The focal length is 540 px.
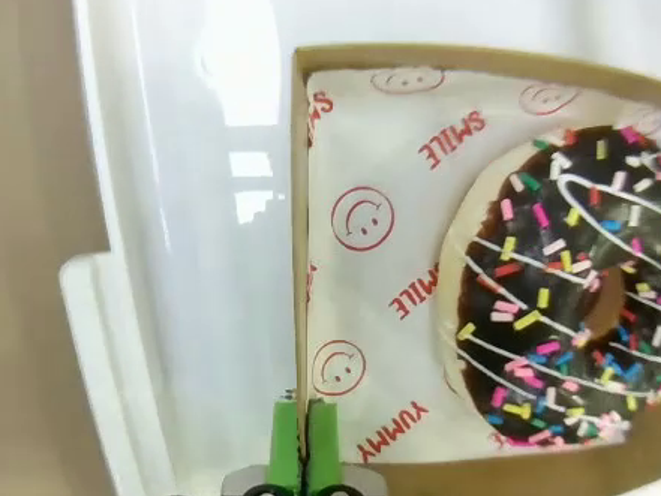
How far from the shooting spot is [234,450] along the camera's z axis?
18.4 centimetres

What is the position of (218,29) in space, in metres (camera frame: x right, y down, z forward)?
(-0.033, -0.068, 0.156)

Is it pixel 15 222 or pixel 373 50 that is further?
pixel 15 222

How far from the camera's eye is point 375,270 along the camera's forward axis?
15.8 centimetres

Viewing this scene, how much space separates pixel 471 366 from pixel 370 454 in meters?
0.05

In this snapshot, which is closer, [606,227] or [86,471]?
[606,227]

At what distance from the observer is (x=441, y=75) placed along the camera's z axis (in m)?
0.15

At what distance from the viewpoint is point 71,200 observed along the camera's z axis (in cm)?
16.7

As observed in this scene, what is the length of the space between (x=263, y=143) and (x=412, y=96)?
0.05 metres

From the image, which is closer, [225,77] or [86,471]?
[225,77]

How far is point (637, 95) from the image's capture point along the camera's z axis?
15.1 centimetres

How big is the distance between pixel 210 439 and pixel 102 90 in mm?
123

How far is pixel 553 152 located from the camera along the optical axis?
0.477 ft

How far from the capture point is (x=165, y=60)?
155mm

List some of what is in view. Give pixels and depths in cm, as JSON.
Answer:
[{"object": "cardboard tray", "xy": [302, 209], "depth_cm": 14.8}]

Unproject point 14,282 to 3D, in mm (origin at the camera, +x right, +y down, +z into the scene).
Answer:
(-112, 11, 171)

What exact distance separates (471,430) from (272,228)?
94 millimetres

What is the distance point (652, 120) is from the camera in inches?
6.29
